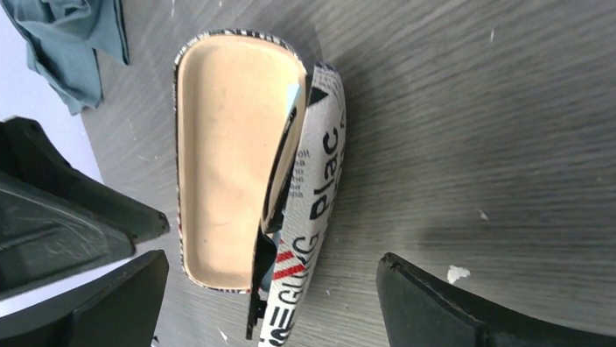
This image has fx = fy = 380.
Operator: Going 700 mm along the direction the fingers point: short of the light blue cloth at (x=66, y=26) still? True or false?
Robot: False.
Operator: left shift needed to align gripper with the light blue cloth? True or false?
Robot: True.
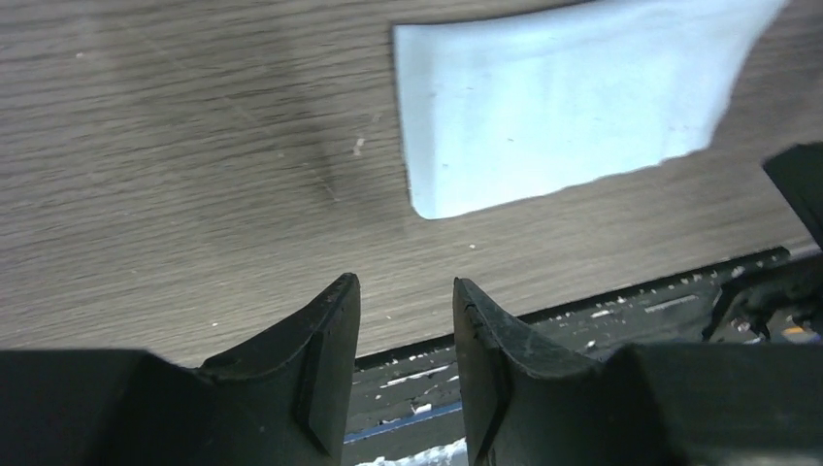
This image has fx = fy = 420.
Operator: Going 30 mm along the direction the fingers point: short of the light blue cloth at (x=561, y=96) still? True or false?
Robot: True.
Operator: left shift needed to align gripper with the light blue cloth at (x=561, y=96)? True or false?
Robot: False.
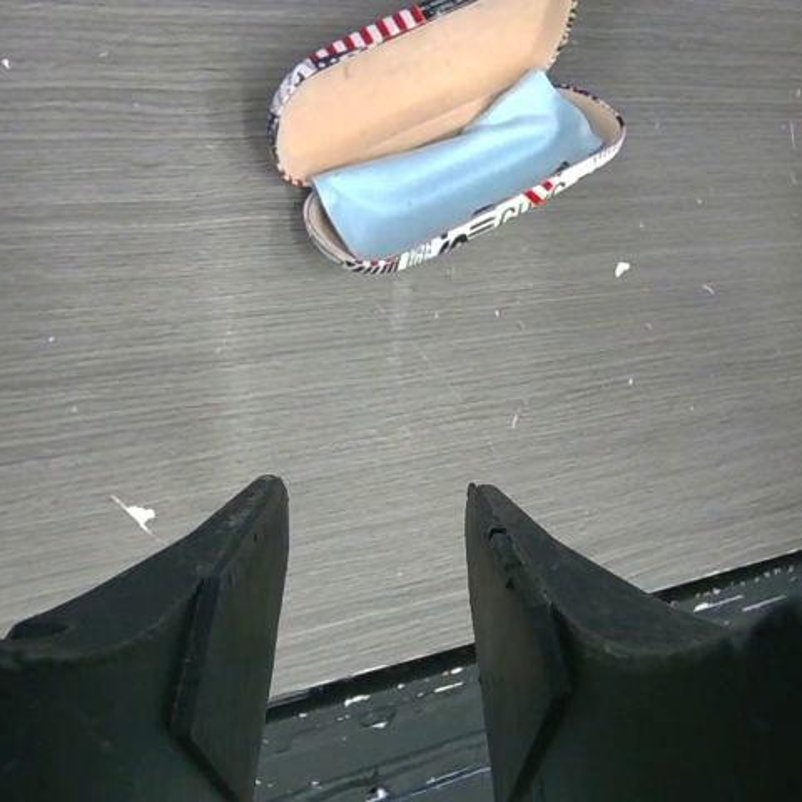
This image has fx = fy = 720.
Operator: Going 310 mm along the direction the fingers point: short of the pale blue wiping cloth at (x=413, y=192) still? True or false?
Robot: False.
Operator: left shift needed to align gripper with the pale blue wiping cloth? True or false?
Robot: False.
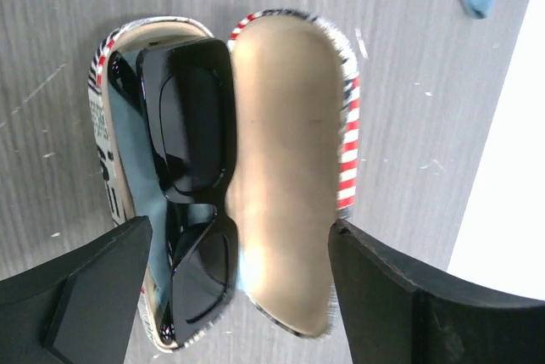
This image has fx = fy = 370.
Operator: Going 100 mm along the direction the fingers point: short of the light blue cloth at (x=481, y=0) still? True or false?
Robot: True.
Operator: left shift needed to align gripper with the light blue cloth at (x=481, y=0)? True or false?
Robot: False.
